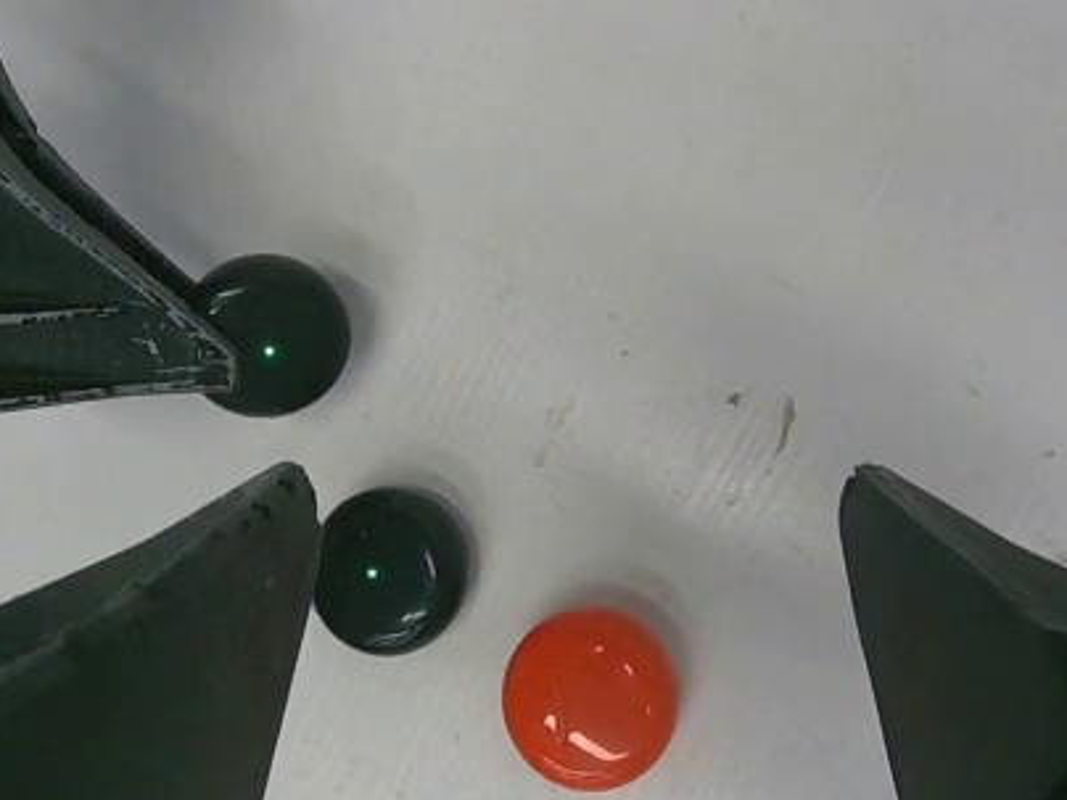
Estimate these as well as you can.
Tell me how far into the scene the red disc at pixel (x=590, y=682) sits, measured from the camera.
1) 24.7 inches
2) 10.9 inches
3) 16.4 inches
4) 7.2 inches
2) 10.9 inches
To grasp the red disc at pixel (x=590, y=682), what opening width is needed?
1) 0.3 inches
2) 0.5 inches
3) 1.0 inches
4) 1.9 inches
4) 1.9 inches
